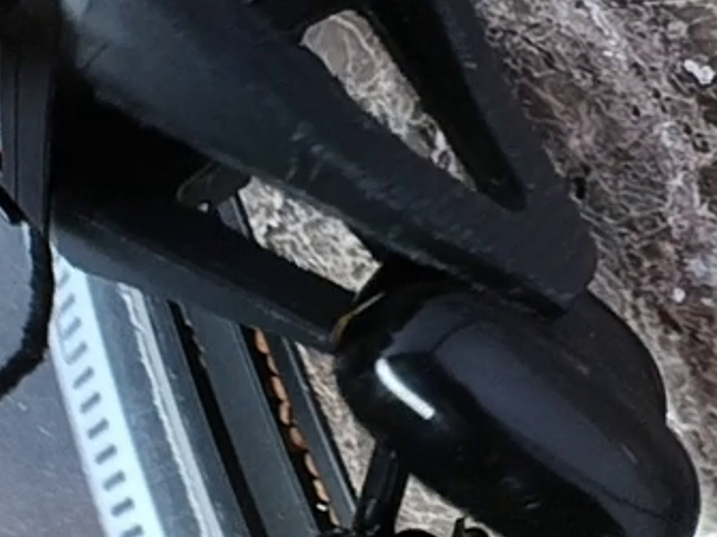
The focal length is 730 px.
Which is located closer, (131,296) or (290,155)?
(290,155)

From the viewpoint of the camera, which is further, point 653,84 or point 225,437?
point 225,437

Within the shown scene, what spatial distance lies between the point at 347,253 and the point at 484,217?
0.374 feet

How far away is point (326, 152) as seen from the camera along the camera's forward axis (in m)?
0.088

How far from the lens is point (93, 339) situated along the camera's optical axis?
28.1 cm

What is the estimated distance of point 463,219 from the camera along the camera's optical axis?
0.094 m

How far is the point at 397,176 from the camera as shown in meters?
0.091

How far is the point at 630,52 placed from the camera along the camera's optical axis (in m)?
0.161

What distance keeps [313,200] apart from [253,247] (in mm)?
29

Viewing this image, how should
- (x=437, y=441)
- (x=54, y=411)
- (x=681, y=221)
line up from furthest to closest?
(x=54, y=411) > (x=681, y=221) > (x=437, y=441)

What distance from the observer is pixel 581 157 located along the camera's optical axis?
16.8cm

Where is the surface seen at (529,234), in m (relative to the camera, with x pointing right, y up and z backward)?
(0.023, 0.005, -0.099)

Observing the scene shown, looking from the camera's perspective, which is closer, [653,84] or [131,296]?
[653,84]

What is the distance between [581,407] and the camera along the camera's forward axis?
76 millimetres

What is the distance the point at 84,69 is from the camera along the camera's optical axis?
87mm

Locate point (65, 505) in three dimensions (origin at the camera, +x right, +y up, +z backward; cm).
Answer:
(-12.7, -10.5, -29.2)

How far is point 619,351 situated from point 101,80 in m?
0.079

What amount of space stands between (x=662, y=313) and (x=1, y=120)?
141 millimetres

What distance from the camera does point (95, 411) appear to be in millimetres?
279

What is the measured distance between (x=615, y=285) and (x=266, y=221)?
0.112m

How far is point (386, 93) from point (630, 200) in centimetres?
7.7

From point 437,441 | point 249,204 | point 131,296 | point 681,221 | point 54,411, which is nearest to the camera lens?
point 437,441

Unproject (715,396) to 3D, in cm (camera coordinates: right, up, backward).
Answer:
(7.8, -3.0, -14.7)
